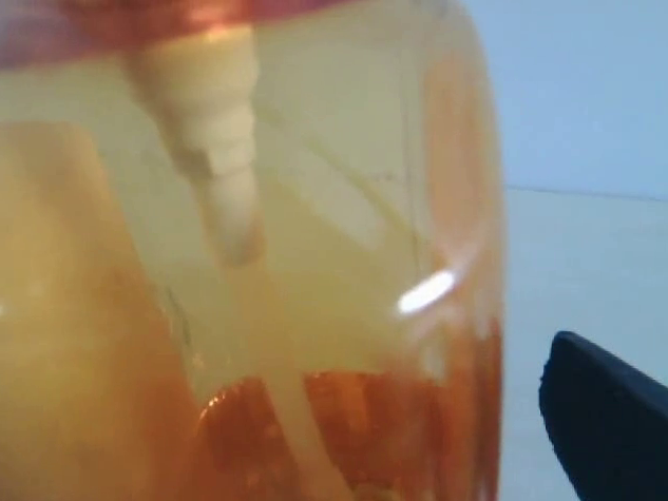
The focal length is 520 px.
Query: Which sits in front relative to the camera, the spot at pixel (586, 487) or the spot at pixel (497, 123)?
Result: The spot at pixel (586, 487) sits closer.
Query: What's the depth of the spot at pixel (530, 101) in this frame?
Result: That's 38.0 centimetres.
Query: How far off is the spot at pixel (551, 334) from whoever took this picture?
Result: 28.6 centimetres from the camera.
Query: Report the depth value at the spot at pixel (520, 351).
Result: Approximately 27.8 centimetres.
